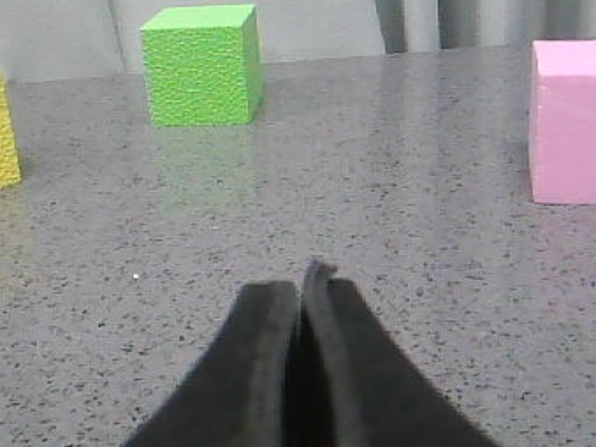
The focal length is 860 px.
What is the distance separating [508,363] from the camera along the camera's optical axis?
0.279 meters

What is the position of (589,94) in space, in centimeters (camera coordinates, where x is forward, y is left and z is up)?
(35.7, -12.2, 5.4)

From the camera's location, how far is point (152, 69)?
19.63 inches

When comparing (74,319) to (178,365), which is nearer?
(178,365)

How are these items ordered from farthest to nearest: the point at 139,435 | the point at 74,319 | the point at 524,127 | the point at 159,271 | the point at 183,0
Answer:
the point at 183,0, the point at 524,127, the point at 159,271, the point at 74,319, the point at 139,435

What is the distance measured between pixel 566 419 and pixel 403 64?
0.392 meters

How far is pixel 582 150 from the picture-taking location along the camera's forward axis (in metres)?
0.368

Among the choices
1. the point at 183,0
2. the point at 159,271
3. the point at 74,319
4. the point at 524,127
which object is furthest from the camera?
the point at 183,0

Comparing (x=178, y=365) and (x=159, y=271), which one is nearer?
(x=178, y=365)

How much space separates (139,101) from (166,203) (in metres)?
0.175

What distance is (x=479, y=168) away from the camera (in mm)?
425

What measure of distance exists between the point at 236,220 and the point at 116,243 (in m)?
0.053

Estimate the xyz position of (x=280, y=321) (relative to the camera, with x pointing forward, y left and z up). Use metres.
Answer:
(0.107, 0.002, -0.012)

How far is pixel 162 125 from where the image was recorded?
51.5 centimetres

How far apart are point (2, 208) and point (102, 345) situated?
0.480ft

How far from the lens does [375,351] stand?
9.8cm

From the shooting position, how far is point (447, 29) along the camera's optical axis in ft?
2.185

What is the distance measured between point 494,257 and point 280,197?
11.1cm

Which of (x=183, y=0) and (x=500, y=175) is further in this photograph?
(x=183, y=0)

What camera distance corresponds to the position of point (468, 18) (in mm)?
660

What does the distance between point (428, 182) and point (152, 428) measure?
0.344 metres

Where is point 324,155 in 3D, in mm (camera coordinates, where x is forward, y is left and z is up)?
(454, -14, 36)

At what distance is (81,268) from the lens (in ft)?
1.169
